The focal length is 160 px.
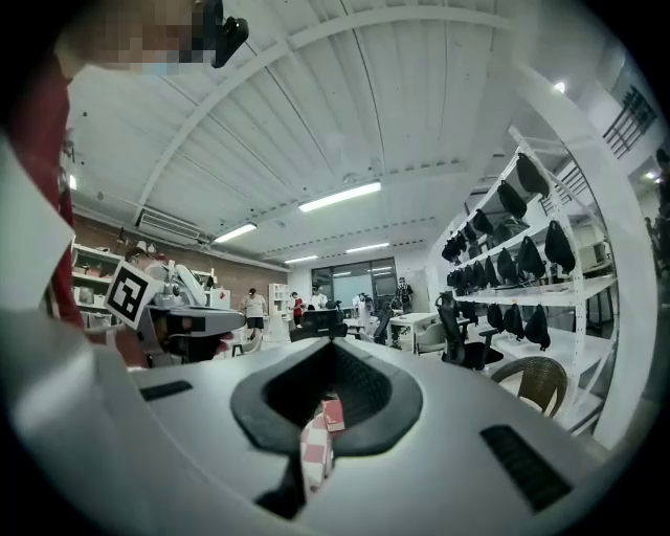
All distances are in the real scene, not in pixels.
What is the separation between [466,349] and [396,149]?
2487 mm

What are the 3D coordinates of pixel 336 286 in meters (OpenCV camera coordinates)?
(0.028, 0.737, 4.882)

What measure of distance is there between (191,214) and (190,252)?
1225mm

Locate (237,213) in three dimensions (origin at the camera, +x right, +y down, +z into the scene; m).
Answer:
(-1.922, -0.970, 2.726)

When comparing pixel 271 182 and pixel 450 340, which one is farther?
pixel 271 182

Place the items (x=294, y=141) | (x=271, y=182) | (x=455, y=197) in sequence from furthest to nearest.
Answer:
1. (x=455, y=197)
2. (x=271, y=182)
3. (x=294, y=141)

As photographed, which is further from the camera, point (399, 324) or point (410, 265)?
point (410, 265)

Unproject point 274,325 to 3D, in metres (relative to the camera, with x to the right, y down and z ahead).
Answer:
(-1.911, 1.961, 4.602)

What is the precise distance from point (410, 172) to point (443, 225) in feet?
7.475

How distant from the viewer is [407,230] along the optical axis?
12.730 feet

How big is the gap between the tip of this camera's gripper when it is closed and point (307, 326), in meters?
1.254

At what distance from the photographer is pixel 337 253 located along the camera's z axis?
4.586 metres

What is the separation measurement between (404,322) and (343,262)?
9.417 ft

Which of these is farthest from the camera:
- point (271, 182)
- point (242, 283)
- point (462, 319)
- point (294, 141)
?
point (242, 283)

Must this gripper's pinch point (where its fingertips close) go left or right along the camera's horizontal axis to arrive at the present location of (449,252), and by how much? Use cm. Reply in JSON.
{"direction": "right", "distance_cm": 159.0}

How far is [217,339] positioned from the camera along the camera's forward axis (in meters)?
0.179

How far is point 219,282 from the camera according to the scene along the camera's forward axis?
143.32 inches

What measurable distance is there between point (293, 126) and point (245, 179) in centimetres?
110.0

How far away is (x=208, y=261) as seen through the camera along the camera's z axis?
3.508 metres

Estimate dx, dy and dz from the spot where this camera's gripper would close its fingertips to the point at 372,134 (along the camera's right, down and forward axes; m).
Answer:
(0.415, -1.489, 1.358)

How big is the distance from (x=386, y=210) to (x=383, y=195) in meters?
0.573

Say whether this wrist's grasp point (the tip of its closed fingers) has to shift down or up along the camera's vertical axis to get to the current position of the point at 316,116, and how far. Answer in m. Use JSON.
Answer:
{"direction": "up", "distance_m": 1.511}

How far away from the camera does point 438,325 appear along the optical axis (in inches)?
63.32

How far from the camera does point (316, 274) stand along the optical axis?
4853 mm

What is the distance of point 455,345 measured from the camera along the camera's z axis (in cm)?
124.7

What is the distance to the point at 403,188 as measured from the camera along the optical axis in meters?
2.428

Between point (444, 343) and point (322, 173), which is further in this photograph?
point (322, 173)
